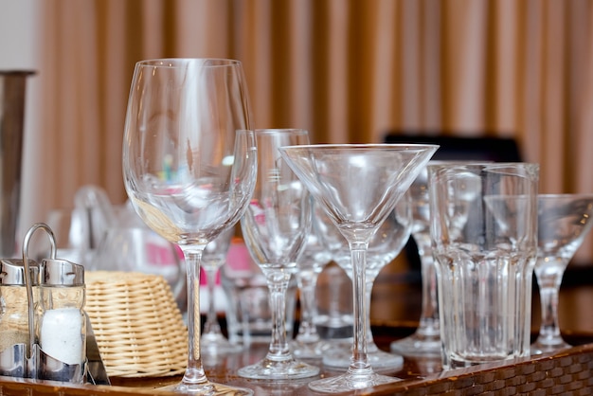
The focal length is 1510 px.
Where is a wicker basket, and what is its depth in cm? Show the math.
Pixel: (135, 324)
Edge pixels: (99, 271), (170, 374)
Size in the image = √((170 − 99)² + (374 − 271)²) = 125 px
True size ≈ 9.6 cm
Depth = focal length × true size ÷ size in the image = 1510 × 9.6 ÷ 125 = 116.0 cm
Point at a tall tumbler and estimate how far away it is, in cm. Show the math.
Pixel: (483, 258)
Edge pixels: (483, 163), (483, 362)
Size in the image = 362 − 163 = 199 px
True size ≈ 15.2 cm
Depth = focal length × true size ÷ size in the image = 1510 × 15.2 ÷ 199 = 115.3 cm
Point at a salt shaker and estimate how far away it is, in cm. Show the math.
Pixel: (62, 320)
Edge pixels: (59, 259), (64, 380)
Size in the image = √((64 − 59)² + (380 − 259)²) = 121 px
True size ≈ 8.4 cm
Depth = focal length × true size ÷ size in the image = 1510 × 8.4 ÷ 121 = 104.8 cm
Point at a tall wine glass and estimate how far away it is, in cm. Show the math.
Pixel: (278, 244)
Edge pixels: (278, 129), (278, 379)
Size in the image = 379 − 129 = 250 px
True size ≈ 19.2 cm
Depth = focal length × true size ÷ size in the image = 1510 × 19.2 ÷ 250 = 116.0 cm
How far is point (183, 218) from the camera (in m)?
1.029
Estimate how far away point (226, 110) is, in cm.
103.4
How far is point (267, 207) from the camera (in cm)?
115.6
